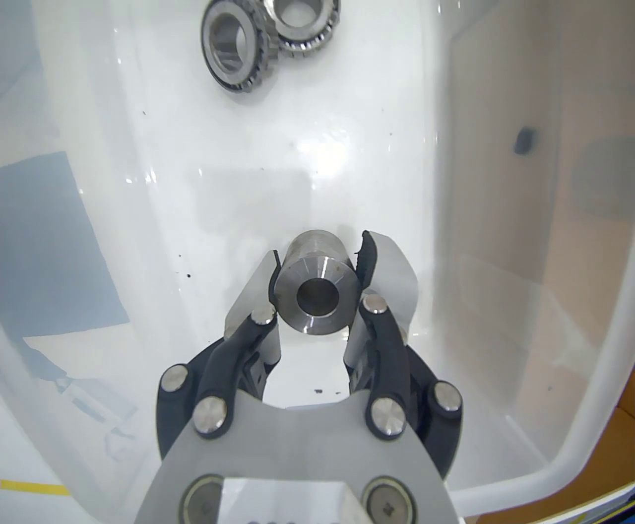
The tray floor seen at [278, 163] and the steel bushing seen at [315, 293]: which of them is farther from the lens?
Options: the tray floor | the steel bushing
the tray floor
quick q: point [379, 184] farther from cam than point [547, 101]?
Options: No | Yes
Yes
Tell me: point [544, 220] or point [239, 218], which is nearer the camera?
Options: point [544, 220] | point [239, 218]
point [544, 220]
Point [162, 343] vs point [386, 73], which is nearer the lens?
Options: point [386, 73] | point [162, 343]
point [386, 73]
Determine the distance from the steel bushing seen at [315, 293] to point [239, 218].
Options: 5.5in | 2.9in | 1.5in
2.9in
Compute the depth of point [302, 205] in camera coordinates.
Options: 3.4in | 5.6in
5.6in
